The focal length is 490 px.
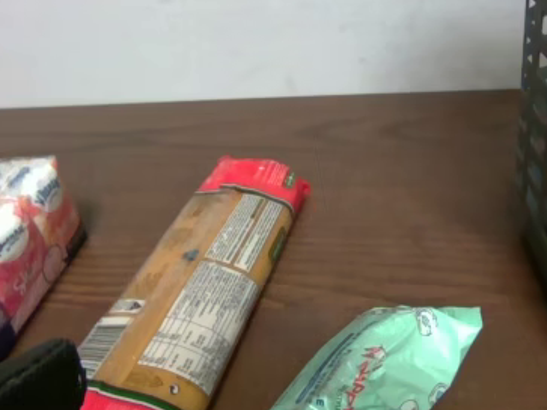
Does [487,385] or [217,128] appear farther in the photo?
[217,128]

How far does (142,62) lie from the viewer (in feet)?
2.00

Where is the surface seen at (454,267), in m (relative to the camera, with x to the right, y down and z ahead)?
(0.130, 0.045, 0.341)

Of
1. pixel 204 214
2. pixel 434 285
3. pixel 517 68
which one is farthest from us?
pixel 517 68

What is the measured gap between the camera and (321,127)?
538mm

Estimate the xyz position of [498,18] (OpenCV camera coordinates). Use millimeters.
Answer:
(255, -212, 530)

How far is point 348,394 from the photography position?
21.8cm

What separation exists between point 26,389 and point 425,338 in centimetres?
20.4

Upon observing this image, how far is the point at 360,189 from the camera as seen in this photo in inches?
17.08

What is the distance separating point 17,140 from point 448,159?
480 millimetres

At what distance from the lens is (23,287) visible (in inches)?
13.12

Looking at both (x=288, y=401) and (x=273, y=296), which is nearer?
(x=288, y=401)

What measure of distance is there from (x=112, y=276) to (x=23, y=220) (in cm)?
7.3

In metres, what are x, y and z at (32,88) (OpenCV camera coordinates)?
(-0.307, -0.150, 0.649)

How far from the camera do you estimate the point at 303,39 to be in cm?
57.1

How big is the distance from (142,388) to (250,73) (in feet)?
1.42

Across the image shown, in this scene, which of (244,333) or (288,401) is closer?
(288,401)

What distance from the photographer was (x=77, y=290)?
36.8cm

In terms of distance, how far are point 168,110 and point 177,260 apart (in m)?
0.33

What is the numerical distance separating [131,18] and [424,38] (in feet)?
1.12

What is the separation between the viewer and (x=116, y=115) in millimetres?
621

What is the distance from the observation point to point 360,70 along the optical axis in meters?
0.58

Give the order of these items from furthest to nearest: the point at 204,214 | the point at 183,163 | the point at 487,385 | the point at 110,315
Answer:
the point at 183,163 > the point at 204,214 > the point at 110,315 > the point at 487,385
